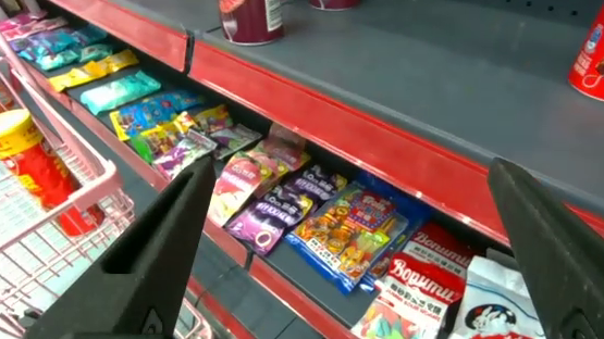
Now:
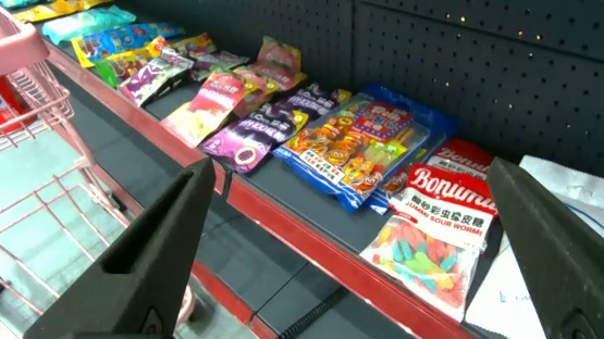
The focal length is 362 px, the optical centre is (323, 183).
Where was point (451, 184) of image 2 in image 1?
[420, 275]
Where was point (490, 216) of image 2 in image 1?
[446, 306]
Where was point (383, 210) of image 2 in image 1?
[370, 289]
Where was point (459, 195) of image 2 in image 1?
[425, 285]
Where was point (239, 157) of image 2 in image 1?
[259, 240]
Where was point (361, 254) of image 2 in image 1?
[353, 329]
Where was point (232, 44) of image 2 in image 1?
[246, 116]
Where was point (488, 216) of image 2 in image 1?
[444, 306]
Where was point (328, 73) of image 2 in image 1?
[327, 150]
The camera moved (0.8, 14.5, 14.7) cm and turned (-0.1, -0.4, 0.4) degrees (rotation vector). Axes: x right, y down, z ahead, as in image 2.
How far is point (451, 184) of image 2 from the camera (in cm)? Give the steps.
Match in image 1: (420, 275)
Lens distortion: small
Corrected for the turn = (420, 275) rotated by (0.1, 0.4, -0.4) degrees = (423, 274)
Shift in y = 274 − 184 = 90 px
Pixels from centre = 274 − 183 = 91 px
Depth = (focal length × move down − pixels from centre × move ahead) ÷ shift = (362 × 14.5 − 91 × 14.7) ÷ 90 = (5249 − 1337.7) ÷ 90 = 3911.3 ÷ 90 = 43.5 cm
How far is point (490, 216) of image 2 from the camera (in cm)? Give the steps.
Match in image 1: (446, 306)
Lens distortion: small
Corrected for the turn = (446, 306) rotated by (0.1, 0.4, -0.4) degrees = (450, 305)
Shift in y = 305 − 216 = 89 px
Pixels from centre = 305 − 183 = 122 px
Depth = (focal length × move down − pixels from centre × move ahead) ÷ shift = (362 × 14.5 − 122 × 14.7) ÷ 89 = (5249 − 1793.4) ÷ 89 = 3455.6 ÷ 89 = 38.8 cm
